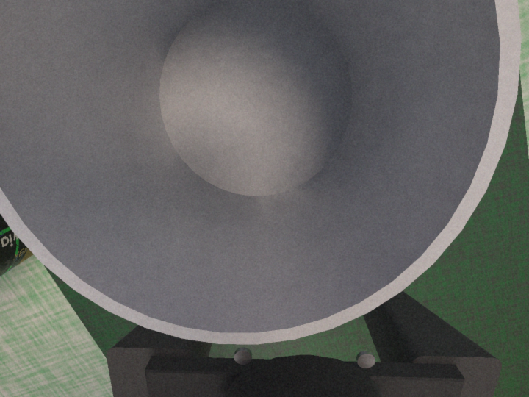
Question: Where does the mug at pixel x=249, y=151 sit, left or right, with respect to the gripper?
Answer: I'm going with left.

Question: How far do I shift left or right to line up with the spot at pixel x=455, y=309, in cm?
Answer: 9.4 cm right, roughly.

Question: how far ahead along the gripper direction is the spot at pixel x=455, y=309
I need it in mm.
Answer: The spot at pixel x=455, y=309 is 10 mm ahead.

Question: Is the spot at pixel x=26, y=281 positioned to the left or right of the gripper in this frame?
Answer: The spot at pixel x=26, y=281? left.

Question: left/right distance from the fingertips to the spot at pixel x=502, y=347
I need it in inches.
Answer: Looks like 5.0 in right.

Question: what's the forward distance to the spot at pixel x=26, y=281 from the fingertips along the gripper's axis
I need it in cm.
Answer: About 0.9 cm along the axis.

